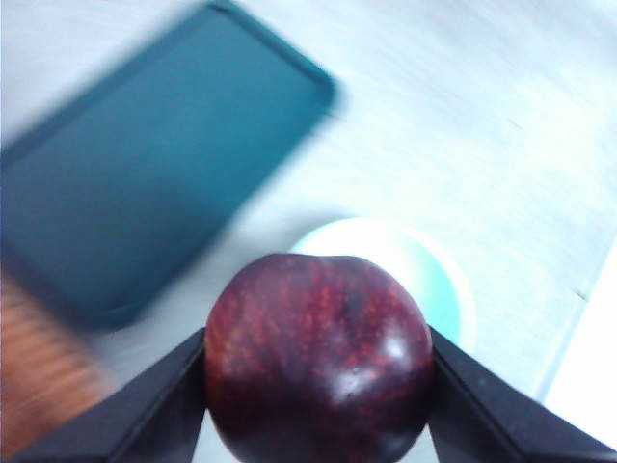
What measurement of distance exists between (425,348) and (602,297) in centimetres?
32.8

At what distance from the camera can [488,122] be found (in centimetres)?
39.9

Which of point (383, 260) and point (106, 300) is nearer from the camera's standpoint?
point (106, 300)

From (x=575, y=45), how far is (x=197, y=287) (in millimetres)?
440

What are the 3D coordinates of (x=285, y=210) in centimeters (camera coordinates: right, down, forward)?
(-2.3, -1.7, 34.1)

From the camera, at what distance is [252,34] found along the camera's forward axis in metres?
0.391

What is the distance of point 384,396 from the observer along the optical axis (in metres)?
0.092

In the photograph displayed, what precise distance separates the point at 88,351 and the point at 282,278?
0.759ft

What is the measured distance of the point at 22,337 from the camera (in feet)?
0.771

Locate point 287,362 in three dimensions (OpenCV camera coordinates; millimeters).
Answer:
(-6, 27, 92)

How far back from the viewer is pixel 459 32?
0.432m

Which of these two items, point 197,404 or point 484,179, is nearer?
point 197,404

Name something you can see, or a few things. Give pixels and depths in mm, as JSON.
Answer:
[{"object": "plum", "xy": [318, 360], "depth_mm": 91}, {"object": "dark tray", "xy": [146, 184], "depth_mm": 328}]

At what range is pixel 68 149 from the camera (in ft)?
1.081

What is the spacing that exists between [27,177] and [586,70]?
0.509m

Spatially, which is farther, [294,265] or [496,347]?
[496,347]

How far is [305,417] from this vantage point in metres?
0.091

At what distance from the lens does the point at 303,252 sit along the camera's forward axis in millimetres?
326
